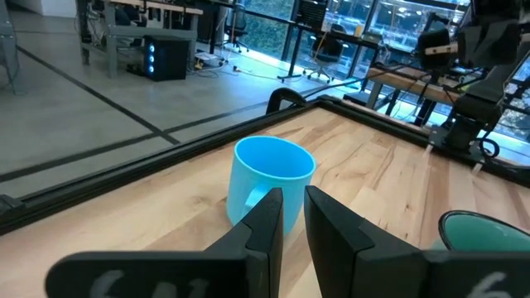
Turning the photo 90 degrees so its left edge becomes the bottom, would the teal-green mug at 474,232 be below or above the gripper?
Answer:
Above
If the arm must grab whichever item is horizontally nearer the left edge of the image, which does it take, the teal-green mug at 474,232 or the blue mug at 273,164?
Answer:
The blue mug
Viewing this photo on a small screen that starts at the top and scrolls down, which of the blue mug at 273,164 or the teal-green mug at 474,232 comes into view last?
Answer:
The teal-green mug
